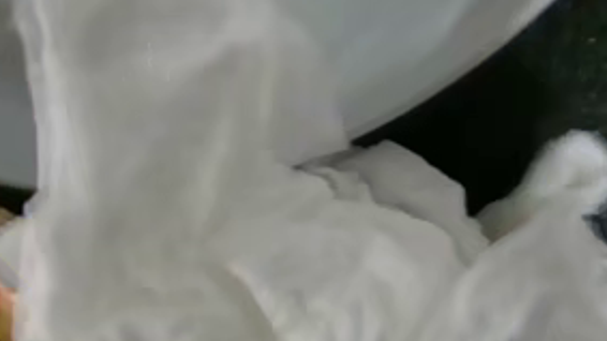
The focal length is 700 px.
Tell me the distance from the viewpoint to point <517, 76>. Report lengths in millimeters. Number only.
115
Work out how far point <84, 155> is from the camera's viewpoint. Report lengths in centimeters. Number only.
8.3
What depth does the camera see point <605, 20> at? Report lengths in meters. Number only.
0.112
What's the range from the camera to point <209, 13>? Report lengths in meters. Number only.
0.090
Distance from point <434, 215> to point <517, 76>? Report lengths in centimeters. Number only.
3.7
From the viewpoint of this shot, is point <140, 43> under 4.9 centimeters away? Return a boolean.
false
